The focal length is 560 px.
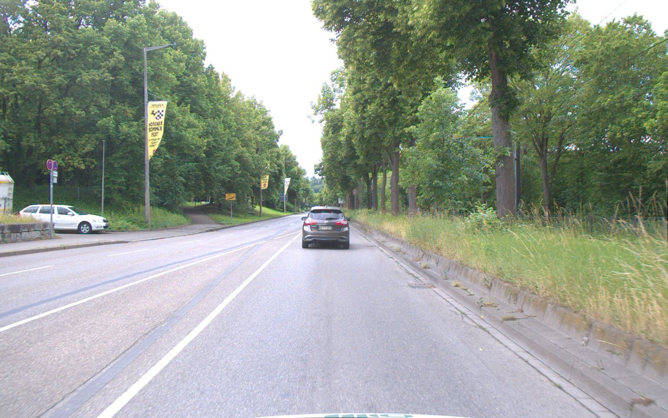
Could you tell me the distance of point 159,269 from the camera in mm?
13370

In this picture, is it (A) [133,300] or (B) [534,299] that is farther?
(A) [133,300]

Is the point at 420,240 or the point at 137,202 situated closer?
the point at 420,240

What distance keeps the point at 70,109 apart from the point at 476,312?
32.1 m

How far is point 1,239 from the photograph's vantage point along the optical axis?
20.6m

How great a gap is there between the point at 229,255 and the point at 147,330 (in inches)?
416

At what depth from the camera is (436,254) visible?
13934 millimetres

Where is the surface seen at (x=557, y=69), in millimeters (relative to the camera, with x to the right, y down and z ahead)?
(6020, -3569, 15516)

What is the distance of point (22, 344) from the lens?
6205mm

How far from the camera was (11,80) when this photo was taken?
31.9 metres

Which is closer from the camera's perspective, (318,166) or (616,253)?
(616,253)

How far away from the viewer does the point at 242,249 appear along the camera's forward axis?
19.8 m

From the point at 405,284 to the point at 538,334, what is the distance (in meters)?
5.47

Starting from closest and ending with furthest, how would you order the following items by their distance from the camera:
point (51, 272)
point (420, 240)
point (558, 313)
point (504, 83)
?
point (558, 313) → point (51, 272) → point (504, 83) → point (420, 240)

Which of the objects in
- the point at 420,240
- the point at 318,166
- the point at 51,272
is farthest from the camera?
the point at 318,166

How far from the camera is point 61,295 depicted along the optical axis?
9.64m

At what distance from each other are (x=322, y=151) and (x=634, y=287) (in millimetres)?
56444

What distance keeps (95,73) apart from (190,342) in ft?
105

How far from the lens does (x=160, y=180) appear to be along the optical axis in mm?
47603

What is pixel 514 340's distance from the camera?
262 inches

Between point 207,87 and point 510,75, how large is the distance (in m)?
39.9

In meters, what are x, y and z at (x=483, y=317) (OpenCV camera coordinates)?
(2.05, 1.52, 8.03)

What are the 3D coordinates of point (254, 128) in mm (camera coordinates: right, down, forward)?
(-10369, -8921, 68433)
